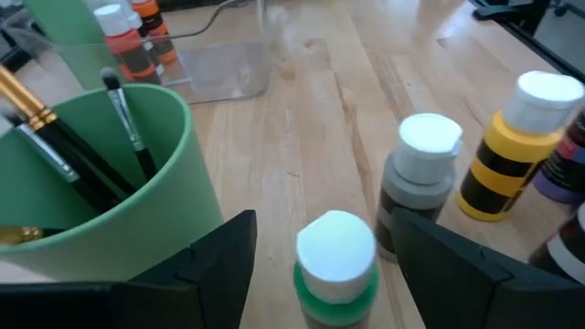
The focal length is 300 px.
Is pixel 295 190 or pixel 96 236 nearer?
pixel 96 236

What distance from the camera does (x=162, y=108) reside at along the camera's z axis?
13.8 centimetres

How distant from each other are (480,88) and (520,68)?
6.3 cm

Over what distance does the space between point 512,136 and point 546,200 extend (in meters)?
0.10

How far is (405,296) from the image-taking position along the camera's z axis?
0.18 meters

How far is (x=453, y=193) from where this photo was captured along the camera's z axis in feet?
0.75

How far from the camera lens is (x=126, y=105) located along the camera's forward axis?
143 mm

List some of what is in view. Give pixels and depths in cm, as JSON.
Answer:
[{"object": "green-banded bottle", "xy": [337, 258], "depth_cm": 10.4}, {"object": "cup", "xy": [137, 219], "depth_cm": 9.6}]

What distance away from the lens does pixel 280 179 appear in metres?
0.26

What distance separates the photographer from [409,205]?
5.84 inches

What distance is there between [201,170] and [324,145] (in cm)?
17.0

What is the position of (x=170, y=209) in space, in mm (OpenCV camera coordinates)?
(-45, 15, 107)

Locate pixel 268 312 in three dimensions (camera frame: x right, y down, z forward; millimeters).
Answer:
(-17, 91, 185)

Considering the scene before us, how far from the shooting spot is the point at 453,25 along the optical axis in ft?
1.36

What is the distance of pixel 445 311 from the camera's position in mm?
74

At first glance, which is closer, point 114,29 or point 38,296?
point 38,296

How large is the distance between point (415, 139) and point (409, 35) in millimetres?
342

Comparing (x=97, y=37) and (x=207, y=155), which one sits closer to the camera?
(x=207, y=155)
